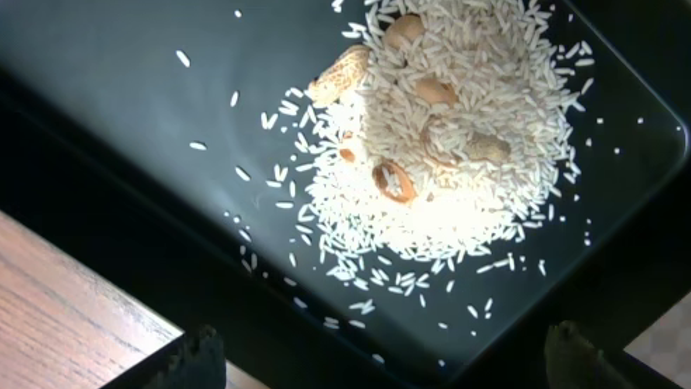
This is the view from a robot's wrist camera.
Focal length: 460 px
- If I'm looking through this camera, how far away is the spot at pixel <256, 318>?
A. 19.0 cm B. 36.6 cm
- A.
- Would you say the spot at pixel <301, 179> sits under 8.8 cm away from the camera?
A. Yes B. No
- B.
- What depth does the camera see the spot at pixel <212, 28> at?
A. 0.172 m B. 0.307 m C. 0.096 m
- A.
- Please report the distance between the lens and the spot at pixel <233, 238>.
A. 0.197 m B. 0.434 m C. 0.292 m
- A.
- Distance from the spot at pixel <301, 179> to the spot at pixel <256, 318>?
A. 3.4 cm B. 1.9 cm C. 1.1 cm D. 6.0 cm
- D.
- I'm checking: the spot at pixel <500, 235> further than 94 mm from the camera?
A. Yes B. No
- A.
